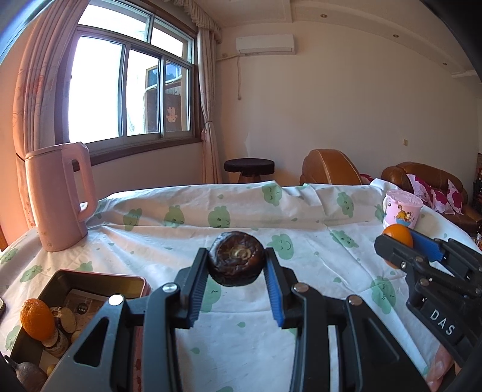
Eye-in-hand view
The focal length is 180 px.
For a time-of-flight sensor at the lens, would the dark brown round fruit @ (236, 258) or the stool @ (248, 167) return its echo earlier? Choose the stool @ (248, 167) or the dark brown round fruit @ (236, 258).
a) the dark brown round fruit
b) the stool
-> a) the dark brown round fruit
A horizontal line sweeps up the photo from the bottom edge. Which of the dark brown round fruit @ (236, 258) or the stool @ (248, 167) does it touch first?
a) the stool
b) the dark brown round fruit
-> b) the dark brown round fruit
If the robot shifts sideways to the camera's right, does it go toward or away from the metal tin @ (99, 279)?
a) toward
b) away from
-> b) away from
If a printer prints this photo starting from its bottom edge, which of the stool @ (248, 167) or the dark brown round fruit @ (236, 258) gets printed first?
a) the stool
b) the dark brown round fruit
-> b) the dark brown round fruit
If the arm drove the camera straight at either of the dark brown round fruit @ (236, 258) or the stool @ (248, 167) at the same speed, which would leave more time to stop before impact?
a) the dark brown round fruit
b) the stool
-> b) the stool
